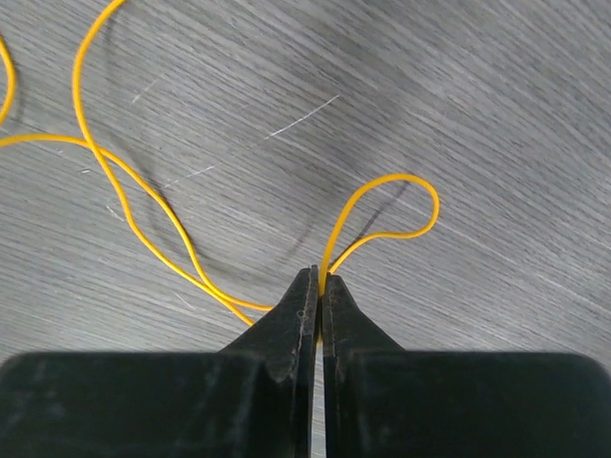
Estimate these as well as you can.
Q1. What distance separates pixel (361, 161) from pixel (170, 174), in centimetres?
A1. 7.2

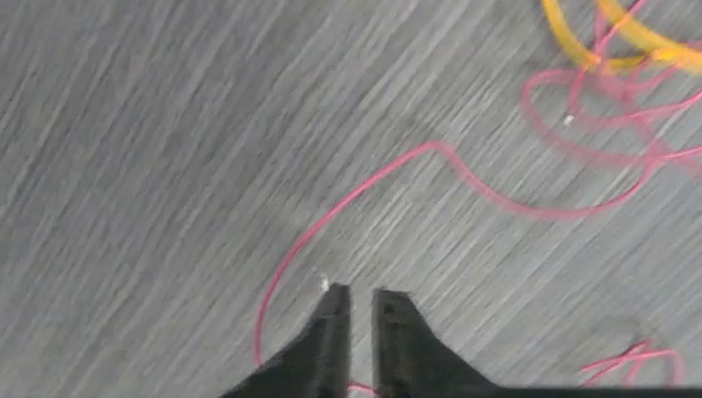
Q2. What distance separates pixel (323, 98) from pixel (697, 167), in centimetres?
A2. 10.9

